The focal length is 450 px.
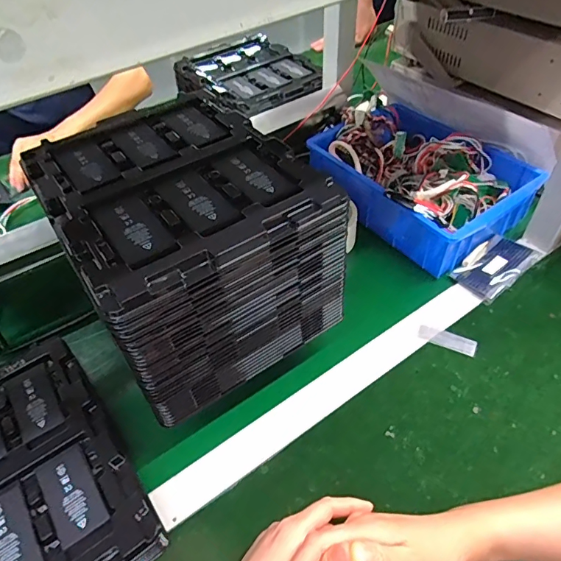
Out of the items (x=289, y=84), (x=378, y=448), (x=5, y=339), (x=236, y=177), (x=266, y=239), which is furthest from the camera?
(x=289, y=84)

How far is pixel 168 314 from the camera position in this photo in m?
0.34

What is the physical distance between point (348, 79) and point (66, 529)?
0.81m

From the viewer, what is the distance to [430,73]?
794 mm

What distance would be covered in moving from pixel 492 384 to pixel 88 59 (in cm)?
48.9

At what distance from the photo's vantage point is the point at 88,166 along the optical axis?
1.461ft

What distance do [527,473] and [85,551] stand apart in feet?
1.34

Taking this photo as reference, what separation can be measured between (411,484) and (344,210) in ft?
0.89

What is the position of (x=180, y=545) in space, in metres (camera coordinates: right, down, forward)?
(-0.092, 0.243, 0.414)

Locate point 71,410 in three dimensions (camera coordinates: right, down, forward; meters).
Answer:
(-0.220, 0.137, 0.475)

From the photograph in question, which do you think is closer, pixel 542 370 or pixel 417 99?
pixel 542 370

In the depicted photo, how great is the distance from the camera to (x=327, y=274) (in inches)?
17.12

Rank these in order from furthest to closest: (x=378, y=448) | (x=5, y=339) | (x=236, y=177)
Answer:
(x=5, y=339) > (x=378, y=448) > (x=236, y=177)

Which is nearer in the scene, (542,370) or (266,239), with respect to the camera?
(266,239)

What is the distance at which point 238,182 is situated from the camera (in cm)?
40.7

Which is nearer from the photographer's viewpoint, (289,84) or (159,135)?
(159,135)

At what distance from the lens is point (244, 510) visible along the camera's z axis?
43.0 centimetres

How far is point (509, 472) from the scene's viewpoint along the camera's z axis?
436 millimetres

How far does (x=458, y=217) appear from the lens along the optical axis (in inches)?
24.42

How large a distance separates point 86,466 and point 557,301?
574mm

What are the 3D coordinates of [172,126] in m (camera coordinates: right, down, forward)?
(-0.117, -0.167, 0.490)

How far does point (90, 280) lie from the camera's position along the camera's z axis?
33.0cm

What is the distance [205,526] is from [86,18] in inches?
16.35
